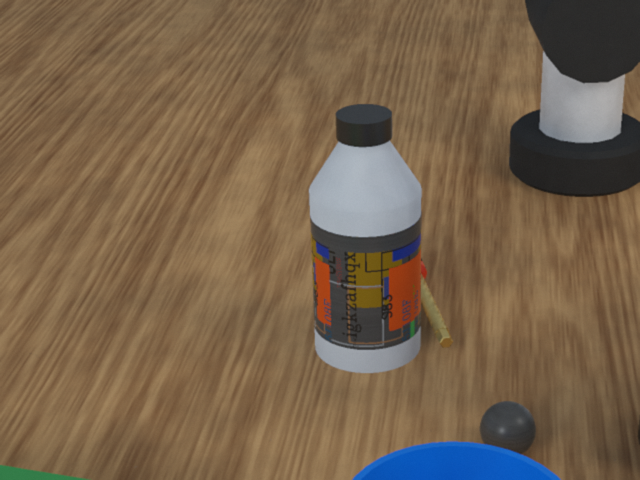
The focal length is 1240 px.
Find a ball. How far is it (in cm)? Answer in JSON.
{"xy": [508, 427], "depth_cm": 60.5}
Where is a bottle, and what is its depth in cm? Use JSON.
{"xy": [366, 248], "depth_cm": 65.9}
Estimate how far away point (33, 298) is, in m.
0.783
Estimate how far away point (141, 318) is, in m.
0.756
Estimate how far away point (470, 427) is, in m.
0.644
